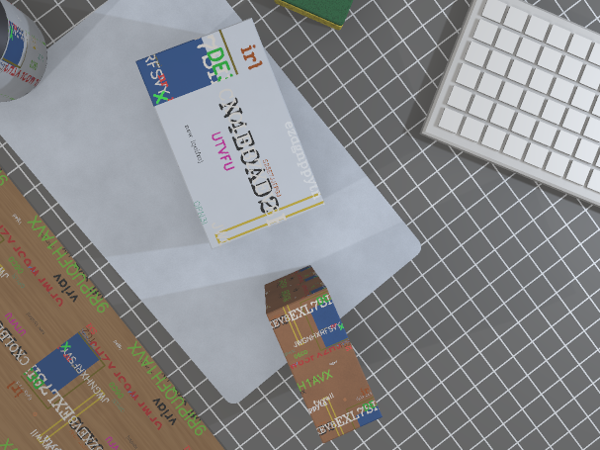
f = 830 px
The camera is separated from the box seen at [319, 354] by 51 centimeters.
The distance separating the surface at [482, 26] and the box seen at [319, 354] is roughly 31 centimeters.
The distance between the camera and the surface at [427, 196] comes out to 68 centimeters.
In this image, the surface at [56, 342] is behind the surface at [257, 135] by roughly 74 centimeters.
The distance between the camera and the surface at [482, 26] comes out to 66 centimeters.
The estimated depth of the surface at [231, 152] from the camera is 57 centimeters.
